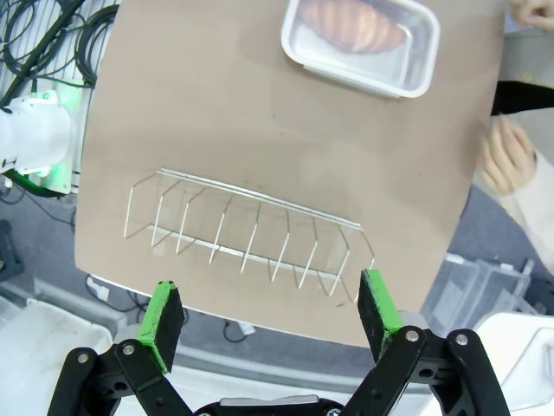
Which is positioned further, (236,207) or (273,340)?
(273,340)

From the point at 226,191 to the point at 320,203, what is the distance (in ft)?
0.436

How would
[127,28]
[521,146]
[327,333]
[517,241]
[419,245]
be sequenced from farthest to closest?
[517,241] → [327,333] → [419,245] → [127,28] → [521,146]

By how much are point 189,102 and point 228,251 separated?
220mm

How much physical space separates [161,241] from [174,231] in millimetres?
27

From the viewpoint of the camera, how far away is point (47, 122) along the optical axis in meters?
0.463

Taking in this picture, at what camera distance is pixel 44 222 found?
138.2 cm

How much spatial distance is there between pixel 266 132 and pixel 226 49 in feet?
0.421

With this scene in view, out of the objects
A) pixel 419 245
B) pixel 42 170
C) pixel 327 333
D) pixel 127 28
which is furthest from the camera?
pixel 42 170

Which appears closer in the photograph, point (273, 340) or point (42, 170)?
point (42, 170)

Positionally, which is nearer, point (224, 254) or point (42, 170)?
point (224, 254)

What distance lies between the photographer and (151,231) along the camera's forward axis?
1.473 ft

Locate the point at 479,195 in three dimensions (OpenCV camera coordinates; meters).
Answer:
(1.006, -0.087, 1.342)

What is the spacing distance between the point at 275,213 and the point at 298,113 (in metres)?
0.142

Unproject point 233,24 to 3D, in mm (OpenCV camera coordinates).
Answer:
(-61, -257, 375)

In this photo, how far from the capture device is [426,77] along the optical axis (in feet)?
1.134

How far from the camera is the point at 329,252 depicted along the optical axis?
45.8 cm

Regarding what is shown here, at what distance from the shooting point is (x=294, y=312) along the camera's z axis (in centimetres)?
48.4

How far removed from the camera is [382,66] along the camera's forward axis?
38.9 centimetres

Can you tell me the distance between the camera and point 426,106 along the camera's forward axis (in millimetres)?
403

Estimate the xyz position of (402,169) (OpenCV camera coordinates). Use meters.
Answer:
(0.180, -0.063, 0.427)

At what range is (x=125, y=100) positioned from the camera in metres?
0.398

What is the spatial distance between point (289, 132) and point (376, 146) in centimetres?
12.4
